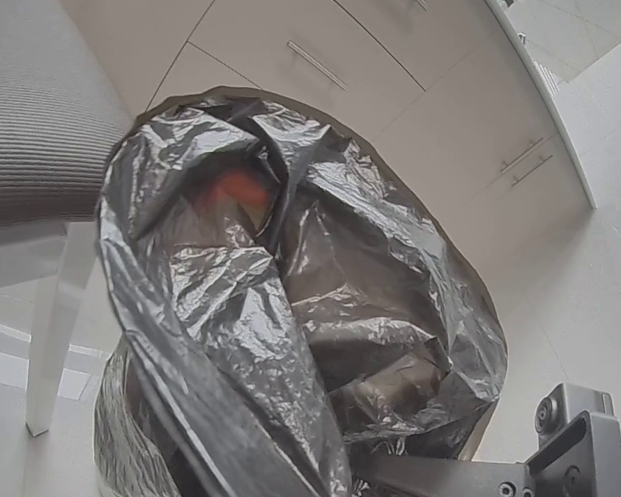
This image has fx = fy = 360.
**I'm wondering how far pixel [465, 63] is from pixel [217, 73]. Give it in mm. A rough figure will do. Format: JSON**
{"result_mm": 519}

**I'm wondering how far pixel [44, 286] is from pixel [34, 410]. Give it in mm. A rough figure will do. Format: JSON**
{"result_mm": 238}

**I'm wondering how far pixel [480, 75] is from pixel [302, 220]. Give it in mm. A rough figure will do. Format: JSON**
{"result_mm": 837}

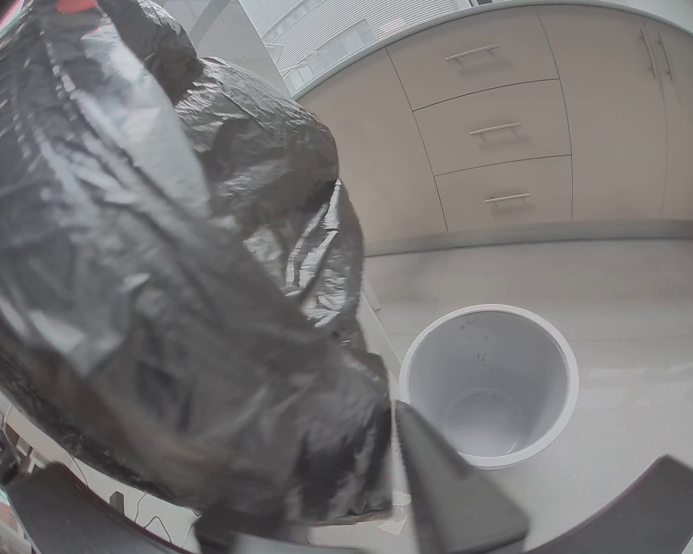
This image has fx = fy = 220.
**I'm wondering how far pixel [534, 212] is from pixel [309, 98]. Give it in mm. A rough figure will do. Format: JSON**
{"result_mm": 879}

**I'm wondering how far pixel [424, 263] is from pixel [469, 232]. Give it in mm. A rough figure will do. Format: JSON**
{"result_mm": 227}

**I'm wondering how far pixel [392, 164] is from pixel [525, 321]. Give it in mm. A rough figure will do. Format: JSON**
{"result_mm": 667}

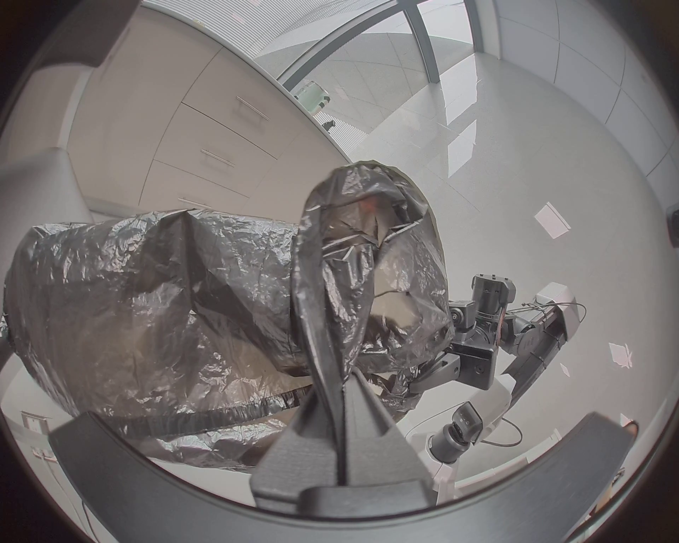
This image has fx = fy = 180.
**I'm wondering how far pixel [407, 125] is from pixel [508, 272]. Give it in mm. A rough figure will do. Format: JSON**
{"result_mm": 1348}

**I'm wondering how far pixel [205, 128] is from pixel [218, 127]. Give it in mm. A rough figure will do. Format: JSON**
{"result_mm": 46}

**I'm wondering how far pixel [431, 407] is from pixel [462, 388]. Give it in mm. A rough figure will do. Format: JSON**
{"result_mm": 234}

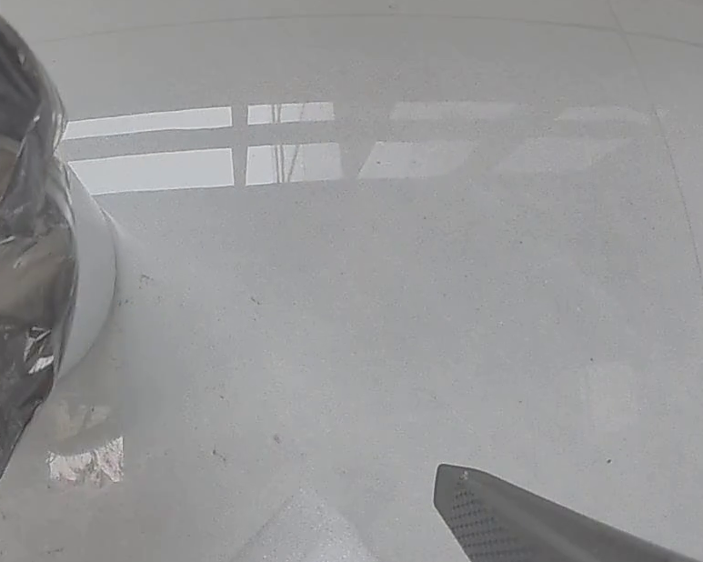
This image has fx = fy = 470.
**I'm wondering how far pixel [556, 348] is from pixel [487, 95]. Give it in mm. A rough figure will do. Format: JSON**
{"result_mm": 218}

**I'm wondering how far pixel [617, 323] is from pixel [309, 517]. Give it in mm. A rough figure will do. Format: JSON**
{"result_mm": 298}

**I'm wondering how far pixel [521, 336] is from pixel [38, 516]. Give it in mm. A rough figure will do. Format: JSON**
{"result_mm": 385}

